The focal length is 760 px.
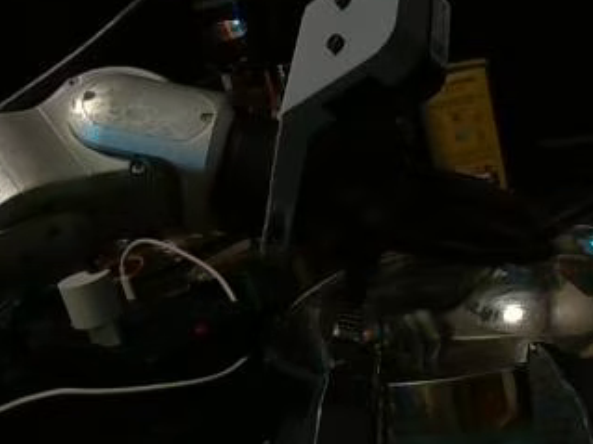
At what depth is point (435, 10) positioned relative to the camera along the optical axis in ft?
0.790

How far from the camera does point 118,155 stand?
288 millimetres

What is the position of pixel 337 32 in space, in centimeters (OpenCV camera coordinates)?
(1.3, -5.6, 22.2)

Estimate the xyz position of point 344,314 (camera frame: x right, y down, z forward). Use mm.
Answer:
(20, 36, 296)

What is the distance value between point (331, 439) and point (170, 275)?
58.6 cm

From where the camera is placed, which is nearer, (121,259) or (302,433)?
(302,433)

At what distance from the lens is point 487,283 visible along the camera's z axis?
0.296 metres

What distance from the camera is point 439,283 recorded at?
303 millimetres

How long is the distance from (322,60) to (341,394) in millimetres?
152

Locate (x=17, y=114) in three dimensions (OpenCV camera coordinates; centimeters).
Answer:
(-10.2, -4.0, 29.5)

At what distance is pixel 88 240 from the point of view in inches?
11.53

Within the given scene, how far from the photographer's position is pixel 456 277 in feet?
0.992

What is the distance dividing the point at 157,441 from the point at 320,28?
28.2 centimetres

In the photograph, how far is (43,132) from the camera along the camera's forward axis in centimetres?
28.9

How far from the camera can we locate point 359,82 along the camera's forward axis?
0.705 ft

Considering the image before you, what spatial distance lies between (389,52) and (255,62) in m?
0.411

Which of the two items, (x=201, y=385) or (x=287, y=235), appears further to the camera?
(x=201, y=385)

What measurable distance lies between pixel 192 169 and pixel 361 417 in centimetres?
21.4

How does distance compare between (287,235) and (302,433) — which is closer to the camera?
(302,433)

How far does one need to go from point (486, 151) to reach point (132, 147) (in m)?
0.447

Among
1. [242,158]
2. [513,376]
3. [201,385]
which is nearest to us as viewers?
[513,376]

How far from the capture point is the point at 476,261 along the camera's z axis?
0.292m

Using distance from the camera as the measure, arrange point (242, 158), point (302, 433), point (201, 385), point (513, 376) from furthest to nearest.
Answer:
point (201, 385) > point (242, 158) > point (513, 376) > point (302, 433)
